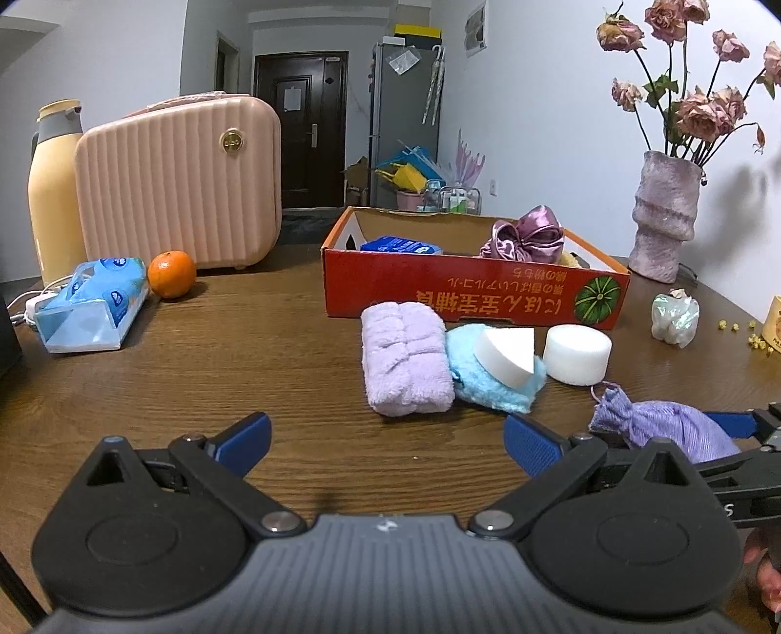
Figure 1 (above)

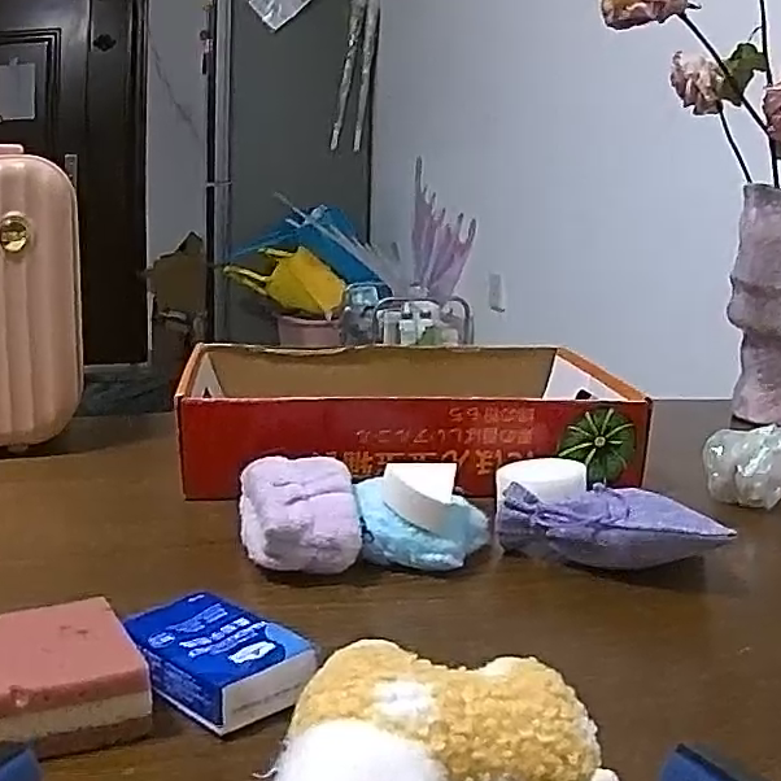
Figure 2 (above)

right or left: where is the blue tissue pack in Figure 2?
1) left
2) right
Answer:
1
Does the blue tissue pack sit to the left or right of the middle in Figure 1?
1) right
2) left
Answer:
2
